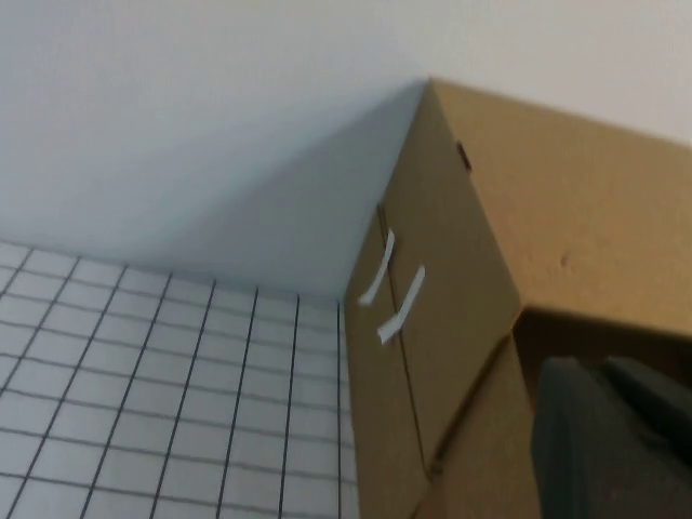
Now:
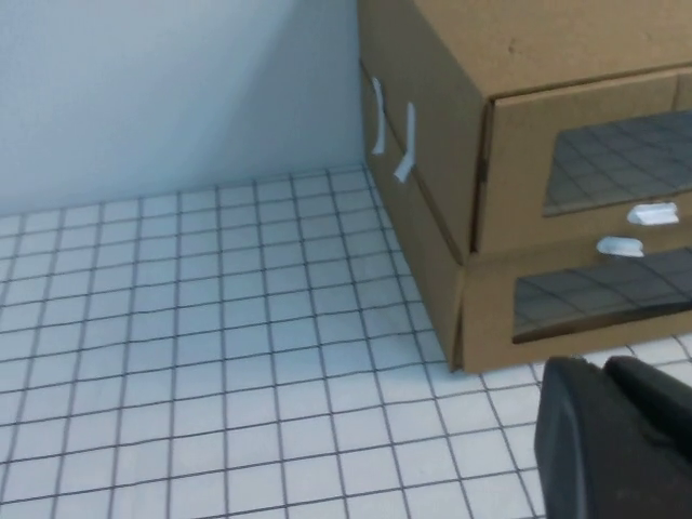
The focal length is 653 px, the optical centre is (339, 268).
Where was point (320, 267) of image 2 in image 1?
[253, 404]
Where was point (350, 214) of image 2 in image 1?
[308, 354]
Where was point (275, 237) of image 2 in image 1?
[213, 352]
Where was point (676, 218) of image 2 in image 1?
hidden
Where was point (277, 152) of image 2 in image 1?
[249, 258]
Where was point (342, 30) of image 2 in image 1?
[364, 161]
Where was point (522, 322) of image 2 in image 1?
out of view
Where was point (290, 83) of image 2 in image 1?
[290, 194]
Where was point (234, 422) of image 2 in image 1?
out of view
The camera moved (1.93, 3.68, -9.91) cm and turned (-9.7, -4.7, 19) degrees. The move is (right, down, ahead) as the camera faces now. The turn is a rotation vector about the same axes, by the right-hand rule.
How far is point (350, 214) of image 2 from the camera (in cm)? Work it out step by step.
In image 1: (308, 354)
Lens distortion: small
With the camera's turn undone = (308, 354) rotated by (9.7, 4.7, -19) degrees = (372, 241)
Parallax in y = 241 - 214 = 27 px
Pixels from centre = 241 - 268 = -27 px
Depth = (focal length × move down - pixels from centre × move ahead) / parallax = (653 × 3.68 - (-27) × (-9.91)) / 27 = (2403.04 - 267.57) / 27 = 2135.47 / 27 = 79.1 cm
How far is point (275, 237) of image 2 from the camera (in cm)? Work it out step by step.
In image 1: (213, 352)
Lens distortion: small
With the camera's turn undone = (213, 352) rotated by (9.7, 4.7, -19) degrees = (283, 269)
Parallax in y = 269 - 237 = 32 px
Pixels from centre = 269 - 268 = 1 px
Depth = (focal length × move down - pixels from centre × move ahead) / parallax = (653 × 3.68 - 1 × (-9.91)) / 32 = (2403.04 - (-9.91)) / 32 = 2412.95 / 32 = 75.4 cm
